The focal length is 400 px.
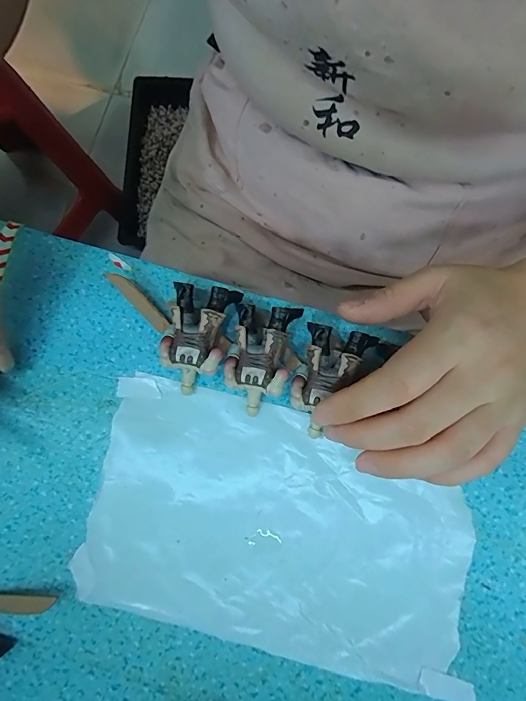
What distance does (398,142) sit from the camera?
0.844 feet

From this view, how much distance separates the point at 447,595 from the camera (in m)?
0.203

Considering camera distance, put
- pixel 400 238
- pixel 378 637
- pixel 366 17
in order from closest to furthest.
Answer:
pixel 366 17
pixel 378 637
pixel 400 238

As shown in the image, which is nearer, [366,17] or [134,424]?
[366,17]

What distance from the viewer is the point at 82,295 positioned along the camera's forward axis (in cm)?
23.5

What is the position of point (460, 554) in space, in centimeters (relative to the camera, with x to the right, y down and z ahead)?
(10.3, 10.6, 20.7)

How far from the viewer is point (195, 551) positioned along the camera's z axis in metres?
0.208

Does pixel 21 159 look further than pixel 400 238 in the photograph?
Yes

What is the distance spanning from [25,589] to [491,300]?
0.906ft

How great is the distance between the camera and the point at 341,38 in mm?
187

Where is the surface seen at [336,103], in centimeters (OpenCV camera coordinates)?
(4.6, -15.6, 25.0)

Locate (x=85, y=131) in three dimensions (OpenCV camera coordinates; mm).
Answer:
(-480, -593, 1074)

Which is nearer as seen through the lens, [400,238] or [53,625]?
[53,625]

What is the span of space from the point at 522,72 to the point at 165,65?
118.9 centimetres

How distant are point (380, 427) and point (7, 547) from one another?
203mm

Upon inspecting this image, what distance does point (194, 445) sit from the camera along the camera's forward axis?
0.720 ft

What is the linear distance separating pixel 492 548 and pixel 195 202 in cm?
34.9

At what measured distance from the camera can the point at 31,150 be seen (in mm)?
1001

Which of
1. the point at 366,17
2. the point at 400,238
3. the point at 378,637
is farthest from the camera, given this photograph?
the point at 400,238

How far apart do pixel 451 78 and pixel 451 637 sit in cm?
26.9

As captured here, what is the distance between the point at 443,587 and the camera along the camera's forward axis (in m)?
0.203

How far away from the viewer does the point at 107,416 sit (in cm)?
22.3

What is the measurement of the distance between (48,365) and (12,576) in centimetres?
11.2
